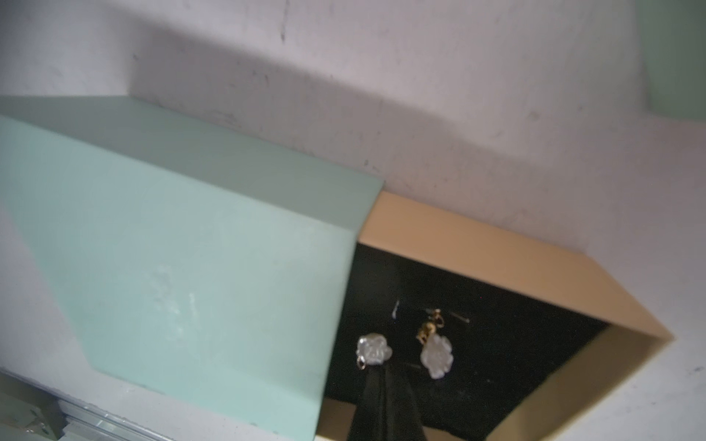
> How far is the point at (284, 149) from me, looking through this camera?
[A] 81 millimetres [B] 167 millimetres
[A] 81 millimetres
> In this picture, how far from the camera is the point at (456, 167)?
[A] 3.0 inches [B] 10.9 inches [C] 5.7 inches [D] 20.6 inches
[A] 3.0 inches
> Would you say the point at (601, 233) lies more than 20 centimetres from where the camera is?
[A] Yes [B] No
[B] No
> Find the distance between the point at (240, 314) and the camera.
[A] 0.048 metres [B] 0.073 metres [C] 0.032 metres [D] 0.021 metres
[B] 0.073 metres
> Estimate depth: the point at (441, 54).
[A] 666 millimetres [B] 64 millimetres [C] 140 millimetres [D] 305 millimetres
[B] 64 millimetres
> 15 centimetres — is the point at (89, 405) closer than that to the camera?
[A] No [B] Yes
[A] No
